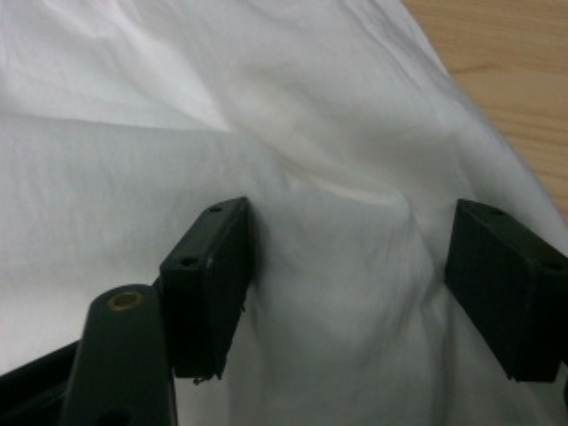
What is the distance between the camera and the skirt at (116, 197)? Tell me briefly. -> 4.5 inches.
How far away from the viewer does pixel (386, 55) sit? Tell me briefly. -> Depth: 4.9 inches.
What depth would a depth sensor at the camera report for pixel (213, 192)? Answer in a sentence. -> Pixel (213, 192) sits about 4.4 inches away.
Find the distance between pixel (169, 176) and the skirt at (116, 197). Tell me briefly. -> 0.6 inches or so.
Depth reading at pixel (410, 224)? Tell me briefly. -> Maybe 3.8 inches.
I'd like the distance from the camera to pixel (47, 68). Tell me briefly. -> Looks like 6.0 inches.
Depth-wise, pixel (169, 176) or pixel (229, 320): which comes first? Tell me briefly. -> Pixel (229, 320), it seems.
